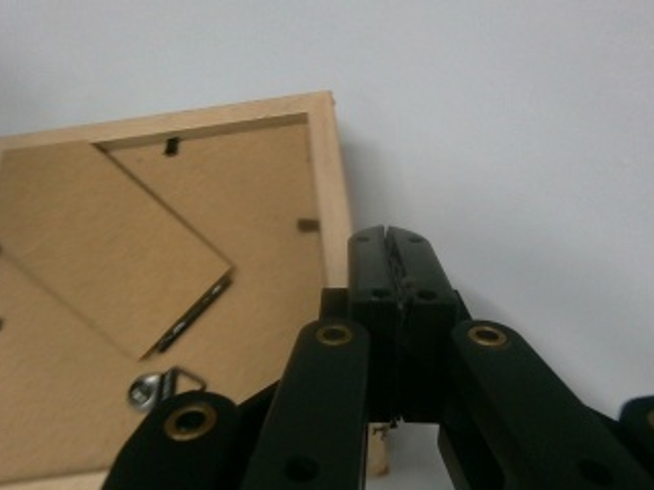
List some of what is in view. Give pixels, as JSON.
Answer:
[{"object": "metal hanger", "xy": [154, 388]}]

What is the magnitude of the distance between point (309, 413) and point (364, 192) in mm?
123

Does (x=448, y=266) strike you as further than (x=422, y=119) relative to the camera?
No

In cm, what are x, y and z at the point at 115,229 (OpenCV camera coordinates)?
(-6.5, -0.5, 13.8)

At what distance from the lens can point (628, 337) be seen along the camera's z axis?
135 millimetres

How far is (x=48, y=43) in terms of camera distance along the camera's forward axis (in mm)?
226

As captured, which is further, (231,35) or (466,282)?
(231,35)

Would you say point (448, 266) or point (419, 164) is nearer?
point (448, 266)

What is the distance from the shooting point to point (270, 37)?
0.700ft

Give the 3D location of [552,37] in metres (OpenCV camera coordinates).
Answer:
(0.103, -0.094, 0.197)

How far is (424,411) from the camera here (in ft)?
0.248

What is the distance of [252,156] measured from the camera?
5.81 inches

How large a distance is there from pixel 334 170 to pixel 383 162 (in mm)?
41

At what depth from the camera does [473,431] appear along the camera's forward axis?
6.6cm

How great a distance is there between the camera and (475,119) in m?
0.180

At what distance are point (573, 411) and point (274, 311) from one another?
8.2 centimetres

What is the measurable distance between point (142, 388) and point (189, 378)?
1.2cm

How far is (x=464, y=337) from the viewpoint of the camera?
0.227 ft
